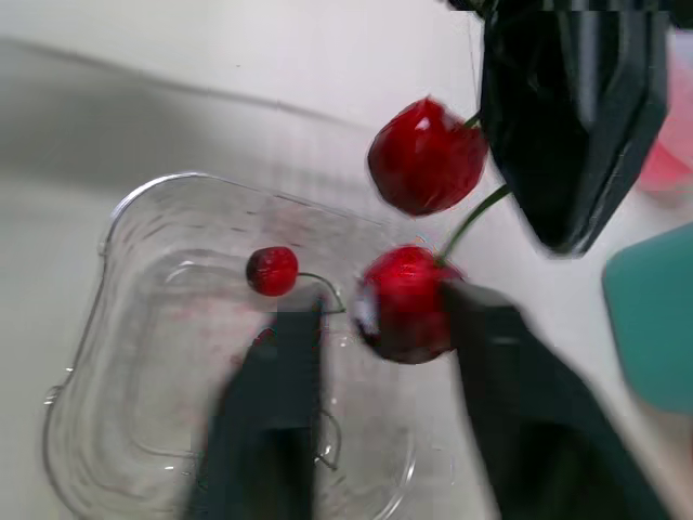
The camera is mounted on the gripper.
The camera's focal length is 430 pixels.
What's the distance to the surface at (419, 311) from the camera position, in inches?
4.0 inches.
What's the distance to the surface at (208, 301) from the camera position, in inches?
10.3 inches.
What's the distance to the surface at (479, 298) from the camera position, in inches?
3.3 inches.
What's the distance to the surface at (119, 77) from the camera position, in inches?
11.1 inches.
What's the distance to the surface at (175, 434) from the camera position, in inches?
9.2 inches.
